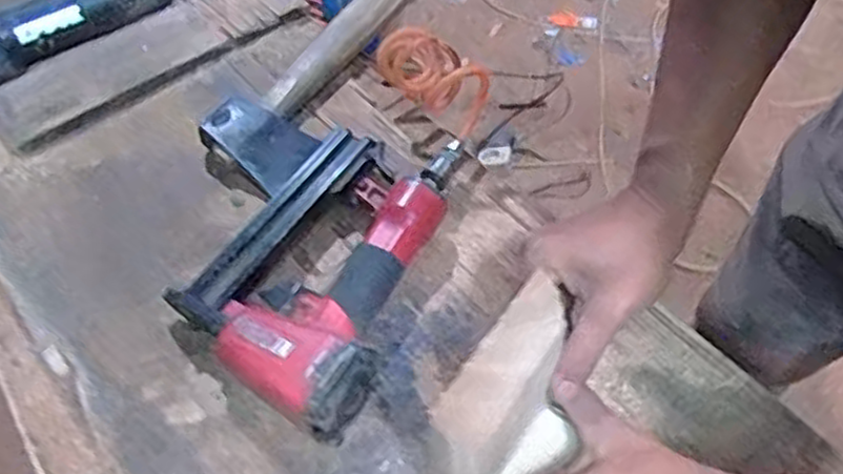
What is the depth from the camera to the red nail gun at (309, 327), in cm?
58.6
